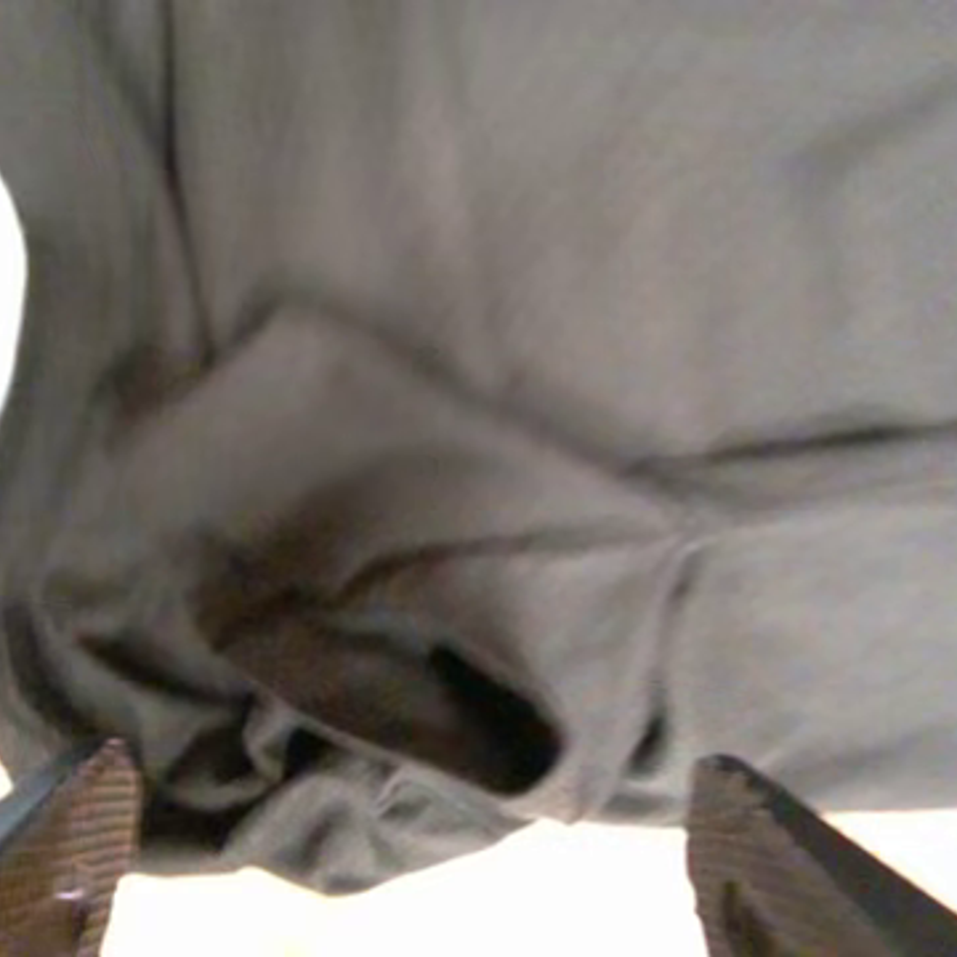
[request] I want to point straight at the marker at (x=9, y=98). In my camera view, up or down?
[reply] I can't answer that: there isn't a marker in the photo.
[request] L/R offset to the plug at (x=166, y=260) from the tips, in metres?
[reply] The camera can't see the plug from here.
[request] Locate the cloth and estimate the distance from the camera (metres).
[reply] (x=679, y=267), 0.215 meters
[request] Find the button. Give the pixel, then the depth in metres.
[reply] I'd need a view that shows the button, and this one doesn't.
